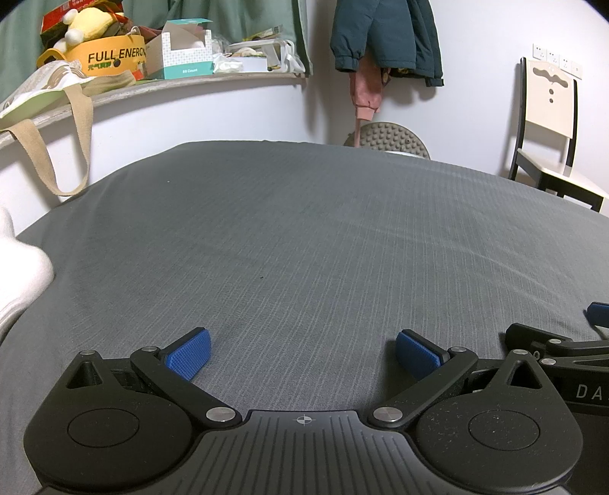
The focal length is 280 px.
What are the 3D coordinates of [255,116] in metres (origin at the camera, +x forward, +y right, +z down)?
(0.768, -0.140, -0.469)

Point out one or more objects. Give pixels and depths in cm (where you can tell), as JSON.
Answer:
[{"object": "white knitted garment", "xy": [19, 270]}, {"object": "grey ribbed bedsheet", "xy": [304, 243], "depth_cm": 21.5}, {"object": "shelf", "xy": [171, 82], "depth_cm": 46.8}, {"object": "chair", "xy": [551, 152]}]

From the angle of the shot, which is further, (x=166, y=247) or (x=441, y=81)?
(x=441, y=81)

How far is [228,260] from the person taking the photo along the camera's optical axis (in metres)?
0.202

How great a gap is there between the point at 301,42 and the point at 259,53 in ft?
0.456

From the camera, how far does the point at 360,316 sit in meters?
0.158

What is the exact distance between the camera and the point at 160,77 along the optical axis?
20.20 inches

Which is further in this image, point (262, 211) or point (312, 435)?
point (262, 211)

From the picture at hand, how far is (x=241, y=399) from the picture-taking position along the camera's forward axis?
11.8 cm

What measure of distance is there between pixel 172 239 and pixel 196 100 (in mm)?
554

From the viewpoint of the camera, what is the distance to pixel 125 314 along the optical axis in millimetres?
160

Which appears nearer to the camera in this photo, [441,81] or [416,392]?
[416,392]

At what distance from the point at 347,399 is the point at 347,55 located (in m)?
0.805

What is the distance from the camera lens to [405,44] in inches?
23.34

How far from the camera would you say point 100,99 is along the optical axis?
34.1 cm

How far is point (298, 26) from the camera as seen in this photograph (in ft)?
2.137

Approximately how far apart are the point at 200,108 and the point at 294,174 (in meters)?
0.465

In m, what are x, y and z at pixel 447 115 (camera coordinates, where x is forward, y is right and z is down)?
(0.915, 0.558, -0.621)
